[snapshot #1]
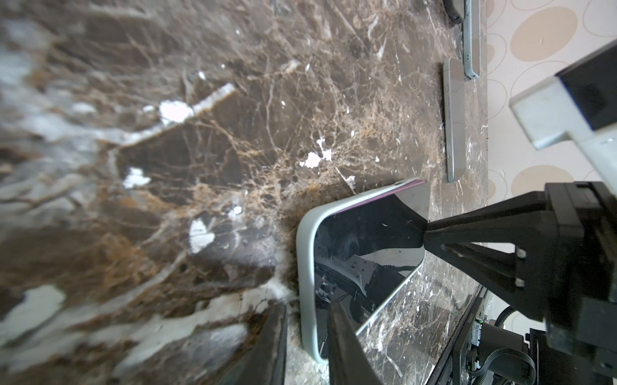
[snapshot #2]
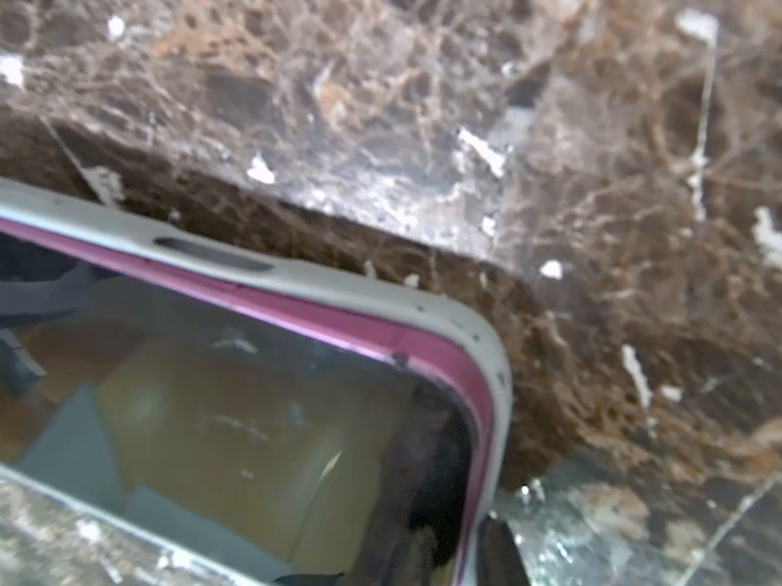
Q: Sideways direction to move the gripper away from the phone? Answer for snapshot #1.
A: left
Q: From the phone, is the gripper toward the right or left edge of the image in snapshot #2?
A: right
